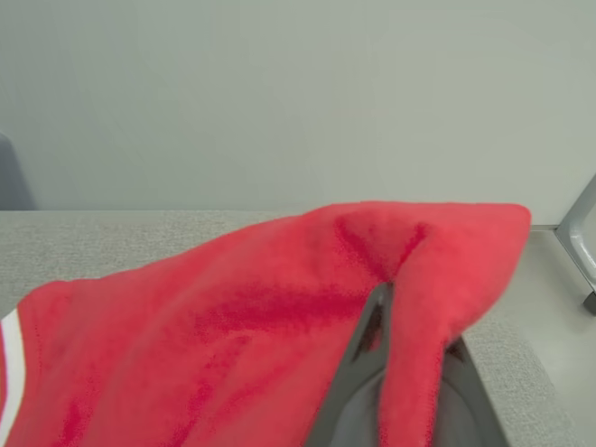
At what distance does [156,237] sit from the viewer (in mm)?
309

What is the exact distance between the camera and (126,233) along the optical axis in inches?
12.23

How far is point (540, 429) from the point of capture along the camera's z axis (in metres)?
0.235

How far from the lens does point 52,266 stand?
28.0 cm

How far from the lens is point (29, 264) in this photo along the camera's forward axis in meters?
0.280

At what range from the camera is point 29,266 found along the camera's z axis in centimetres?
27.8
